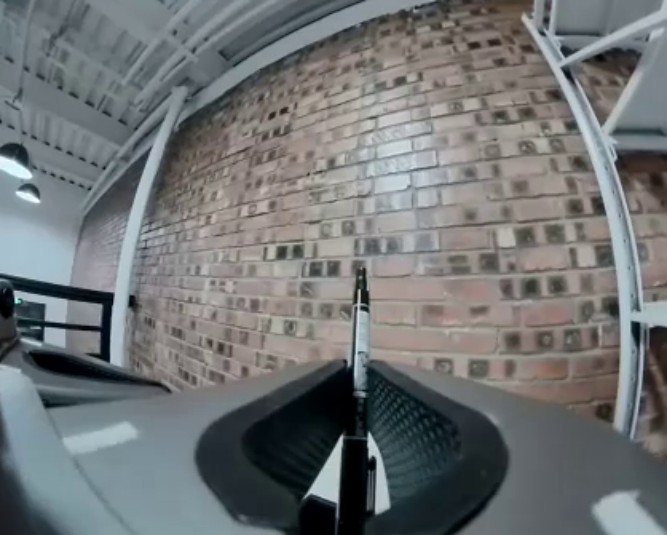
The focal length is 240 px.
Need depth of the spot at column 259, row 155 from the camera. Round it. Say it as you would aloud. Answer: Ninety-nine centimetres.
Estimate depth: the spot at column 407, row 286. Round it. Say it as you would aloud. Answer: Sixty centimetres.
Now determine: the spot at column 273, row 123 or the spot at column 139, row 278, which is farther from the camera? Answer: The spot at column 139, row 278.
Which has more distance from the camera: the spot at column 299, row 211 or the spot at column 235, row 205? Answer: The spot at column 235, row 205.
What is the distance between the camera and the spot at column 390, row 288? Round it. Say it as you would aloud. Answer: Sixty-two centimetres.
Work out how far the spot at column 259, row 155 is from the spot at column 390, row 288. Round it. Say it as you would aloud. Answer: Eighty-one centimetres.
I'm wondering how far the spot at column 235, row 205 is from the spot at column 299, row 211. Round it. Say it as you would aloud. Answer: Thirty-seven centimetres.
